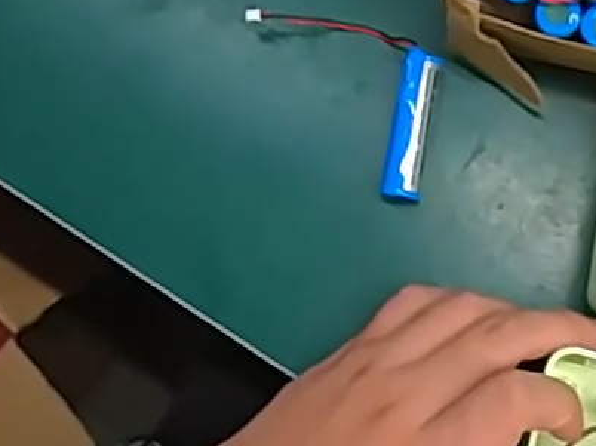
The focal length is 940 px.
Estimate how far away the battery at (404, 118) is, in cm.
43.5
